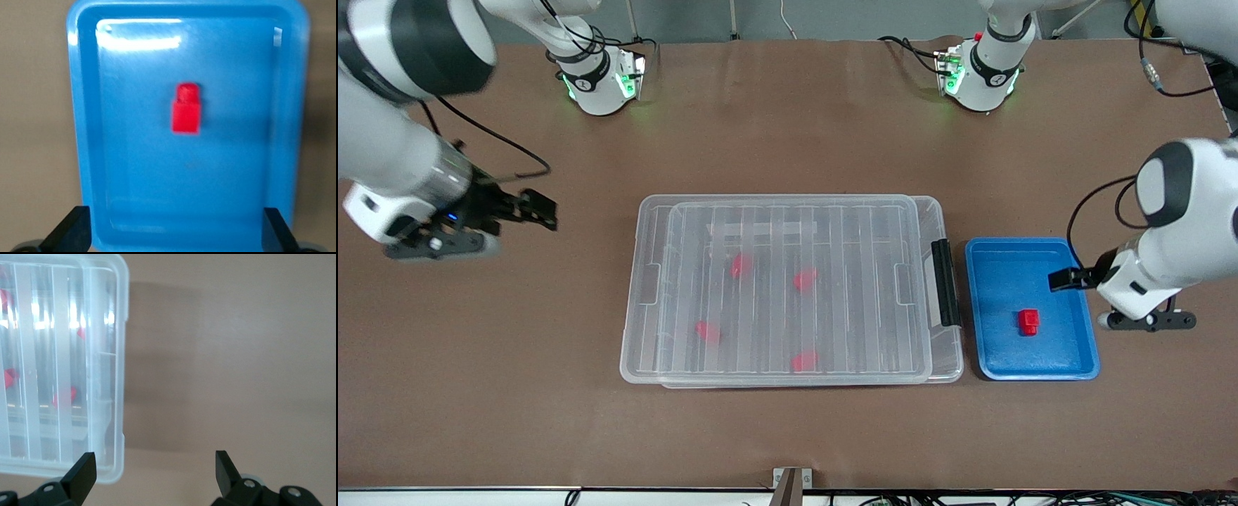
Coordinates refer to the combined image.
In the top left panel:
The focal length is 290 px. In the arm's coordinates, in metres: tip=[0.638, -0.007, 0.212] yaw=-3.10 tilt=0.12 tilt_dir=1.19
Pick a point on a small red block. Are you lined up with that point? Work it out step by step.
Small red block: pixel (186, 109)
Spot straight below the gripper: (194, 130)
Error right in the image ≈ -0.008 m
Error up in the image ≈ 0.033 m
Image right, in the arm's axes = (cos(yaw), sin(yaw)) = (cos(-3.10), sin(-3.10)) = (-0.999, -0.042)
Image up, in the arm's axes = (-sin(yaw), cos(yaw)) = (0.042, -0.999)
Move = error right × image right + error up × image up = -0.008 × (-0.999, -0.042) + 0.033 × (0.042, -0.999) = (0.009, -0.033) m
Goal = tip + move = (0.638, -0.007) + (0.009, -0.033) = (0.647, -0.040) m
Distance to move = √(0.009² + (-0.033)²) = 0.034 m
Lined up (within 0.02 m)? 0.034 ≥ 0.02, so no
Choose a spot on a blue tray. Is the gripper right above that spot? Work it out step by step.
Blue tray: pixel (133, 171)
Spot straight below the gripper: (194, 130)
Error right in the image ≈ -0.084 m
Error up in the image ≈ -0.057 m
Image right, in the arm's axes = (cos(yaw), sin(yaw)) = (cos(-3.10), sin(-3.10)) = (-0.999, -0.042)
Image up, in the arm's axes = (-sin(yaw), cos(yaw)) = (0.042, -0.999)
Move = error right × image right + error up × image up = -0.084 × (-0.999, -0.042) + (-0.057) × (0.042, -0.999) = (0.082, 0.060) m
Goal = tip + move = (0.638, -0.007) + (0.082, 0.060) = (0.720, 0.053) m
Distance to move = √(0.082² + 0.060²) = 0.102 m
Lined up (within 0.02 m)? 0.102 ≥ 0.02, so no
